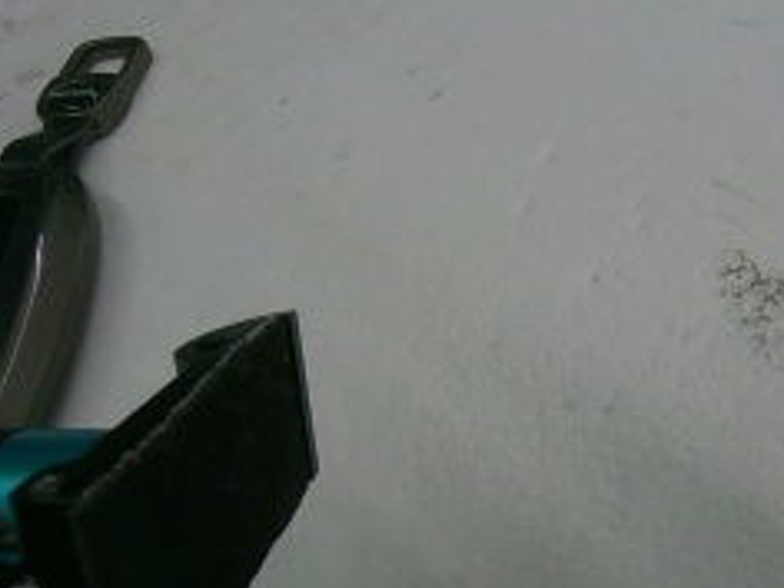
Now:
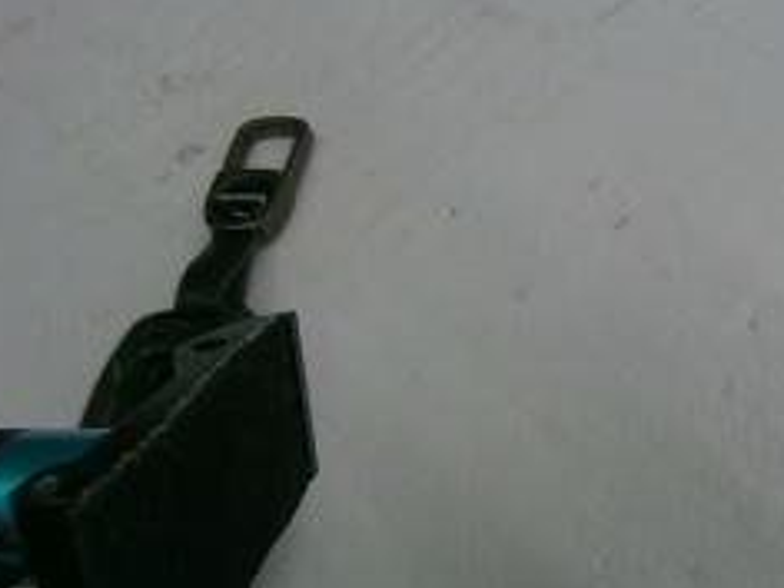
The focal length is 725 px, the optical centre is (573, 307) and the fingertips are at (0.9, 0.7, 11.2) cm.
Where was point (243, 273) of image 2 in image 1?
[74, 150]
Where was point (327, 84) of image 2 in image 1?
[168, 16]
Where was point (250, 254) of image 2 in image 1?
[82, 137]
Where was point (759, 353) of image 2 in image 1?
[556, 177]
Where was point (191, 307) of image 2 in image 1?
[13, 171]
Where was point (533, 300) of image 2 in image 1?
[354, 158]
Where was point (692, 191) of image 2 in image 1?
[501, 67]
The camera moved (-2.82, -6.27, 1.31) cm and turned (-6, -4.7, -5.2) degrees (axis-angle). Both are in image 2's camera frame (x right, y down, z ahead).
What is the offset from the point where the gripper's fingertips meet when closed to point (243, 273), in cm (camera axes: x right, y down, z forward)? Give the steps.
Same point in image 1: (74, 150)
Lens distortion: small
With the camera's turn undone = (74, 150) rotated by (6, 4.7, 5.2) degrees = (162, 37)
Shift in y = 37 - 273 = -236 px
Pixels from centre = 37 - 307 = -270 px
Depth = (focal length × move down - pixels from centre × move ahead) / shift = (725 × (-6.27) - (-270) × 1.31) / (-236) = (-4545.75 - (-353.7)) / (-236) = -4192.05 / (-236) = 17.8 cm
Right of the camera = (x - centre x) × depth / focal length = (243 - 573) × 17.8 / 725 = -8.1 cm
Down from the camera = (y - centre y) × depth / focal length = (273 - 307) × 17.8 / 725 = -0.8 cm
Offset = (right, down, depth) - fingertips = (-8.1, -0.8, 17.8) - (0.9, 0.7, 11.2) = (-9.0, -1.5, 6.6) cm
Between the fingers? no
